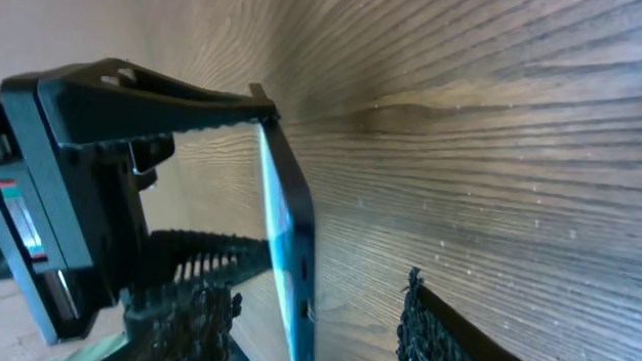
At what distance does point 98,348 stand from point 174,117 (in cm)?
77.8

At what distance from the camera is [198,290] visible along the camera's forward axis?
155 mm

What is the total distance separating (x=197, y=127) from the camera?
12.7cm

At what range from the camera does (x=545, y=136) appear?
13.0 centimetres

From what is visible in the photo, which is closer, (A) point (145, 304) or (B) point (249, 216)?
(A) point (145, 304)

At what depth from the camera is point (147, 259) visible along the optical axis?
0.171m

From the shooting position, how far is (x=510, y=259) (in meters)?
0.154

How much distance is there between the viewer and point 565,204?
0.130 metres

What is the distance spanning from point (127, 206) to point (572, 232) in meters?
0.199

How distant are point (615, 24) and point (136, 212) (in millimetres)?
216

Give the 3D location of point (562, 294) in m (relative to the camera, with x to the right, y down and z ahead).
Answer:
(0.101, 0.048, 0.139)

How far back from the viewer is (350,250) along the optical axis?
0.261 metres

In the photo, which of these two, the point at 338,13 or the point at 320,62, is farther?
the point at 320,62

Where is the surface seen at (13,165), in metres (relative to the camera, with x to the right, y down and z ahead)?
(-0.098, -0.005, 0.105)

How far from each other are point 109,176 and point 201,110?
6.6 cm

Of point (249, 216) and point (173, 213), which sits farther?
point (173, 213)

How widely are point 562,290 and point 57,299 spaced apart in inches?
8.07

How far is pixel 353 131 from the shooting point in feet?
0.740

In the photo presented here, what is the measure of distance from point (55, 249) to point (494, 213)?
18.1 centimetres

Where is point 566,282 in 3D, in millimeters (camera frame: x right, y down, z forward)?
(101, 42, 136)

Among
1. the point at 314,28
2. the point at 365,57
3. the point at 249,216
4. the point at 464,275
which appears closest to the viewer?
the point at 464,275

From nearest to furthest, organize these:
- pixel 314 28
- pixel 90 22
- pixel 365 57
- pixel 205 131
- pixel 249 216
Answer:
pixel 365 57 → pixel 314 28 → pixel 249 216 → pixel 205 131 → pixel 90 22

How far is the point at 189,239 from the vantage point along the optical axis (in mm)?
189
